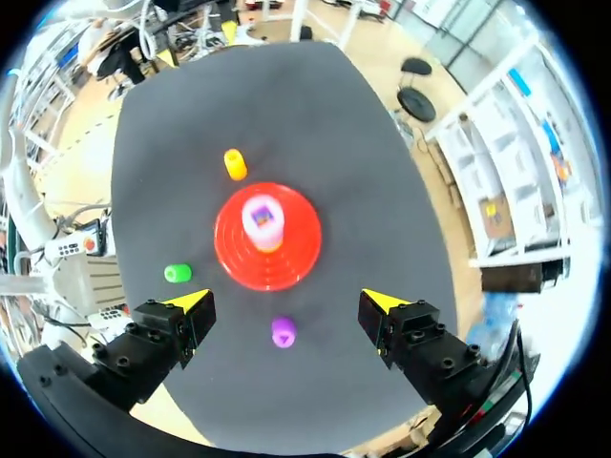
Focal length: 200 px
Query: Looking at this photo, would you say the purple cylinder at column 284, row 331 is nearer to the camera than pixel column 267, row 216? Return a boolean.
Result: False
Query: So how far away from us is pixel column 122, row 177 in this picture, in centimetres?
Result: 32 cm
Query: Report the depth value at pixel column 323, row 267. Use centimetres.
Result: 32 cm
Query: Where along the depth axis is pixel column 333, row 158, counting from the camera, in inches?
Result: 14 in
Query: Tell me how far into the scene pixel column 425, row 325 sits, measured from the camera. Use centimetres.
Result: 6 cm
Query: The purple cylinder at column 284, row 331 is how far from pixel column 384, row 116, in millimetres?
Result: 478 mm
